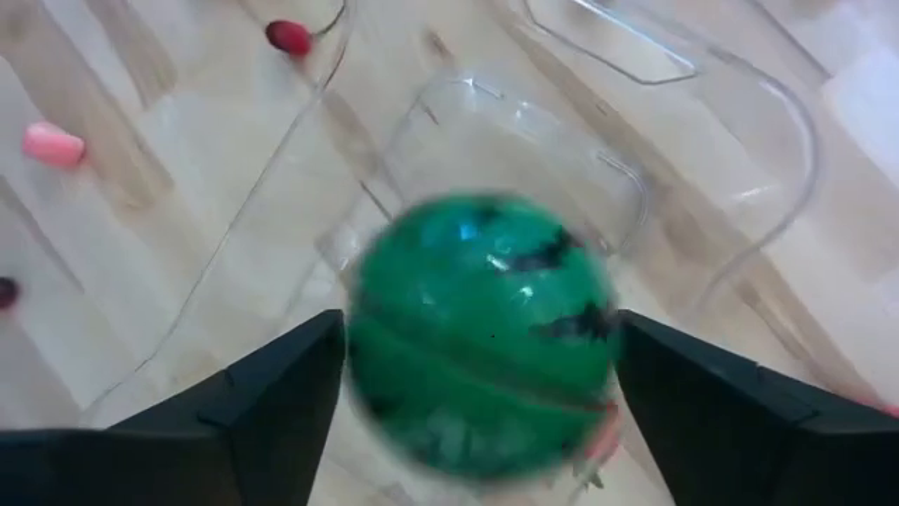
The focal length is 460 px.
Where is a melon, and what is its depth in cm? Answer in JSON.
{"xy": [482, 335], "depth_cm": 8.9}
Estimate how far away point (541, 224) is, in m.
0.101
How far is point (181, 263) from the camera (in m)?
0.274
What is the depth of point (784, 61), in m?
0.242
